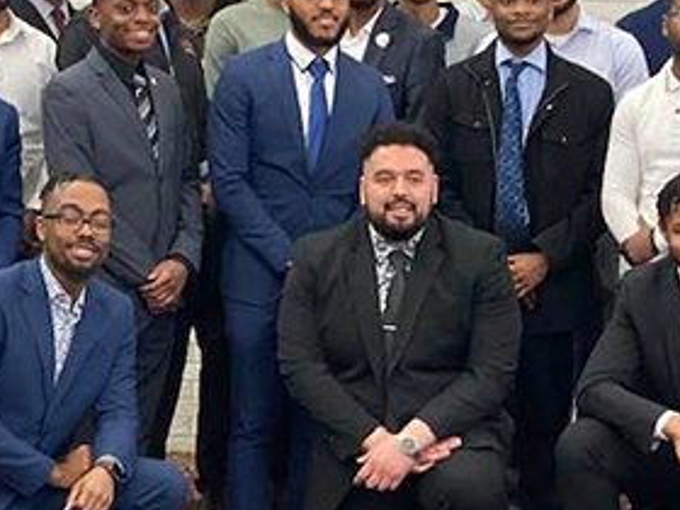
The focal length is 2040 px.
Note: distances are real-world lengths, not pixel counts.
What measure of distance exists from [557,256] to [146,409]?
122 centimetres

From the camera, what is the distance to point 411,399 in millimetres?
5254

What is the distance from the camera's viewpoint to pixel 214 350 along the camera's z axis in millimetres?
6057

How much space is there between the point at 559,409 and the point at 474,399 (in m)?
0.60

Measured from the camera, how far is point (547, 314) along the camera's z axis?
5.69 m

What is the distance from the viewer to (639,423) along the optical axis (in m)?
5.00

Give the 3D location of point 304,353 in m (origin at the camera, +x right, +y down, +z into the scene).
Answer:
(-0.09, 0.26, 5.29)

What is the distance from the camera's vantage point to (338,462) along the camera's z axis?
17.2 feet

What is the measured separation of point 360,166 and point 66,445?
1107 mm

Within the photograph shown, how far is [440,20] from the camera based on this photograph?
6375 mm

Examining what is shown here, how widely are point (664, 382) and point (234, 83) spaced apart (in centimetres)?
142

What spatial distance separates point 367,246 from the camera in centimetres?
532

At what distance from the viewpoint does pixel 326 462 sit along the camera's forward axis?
17.4ft

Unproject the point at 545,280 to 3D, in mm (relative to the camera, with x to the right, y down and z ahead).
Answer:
(569, 71, 5652)

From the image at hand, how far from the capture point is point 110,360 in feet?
16.9

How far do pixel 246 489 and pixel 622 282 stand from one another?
117cm

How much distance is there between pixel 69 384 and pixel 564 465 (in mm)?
1256

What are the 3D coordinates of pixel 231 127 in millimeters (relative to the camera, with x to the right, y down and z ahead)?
(-293, -345, 5538)
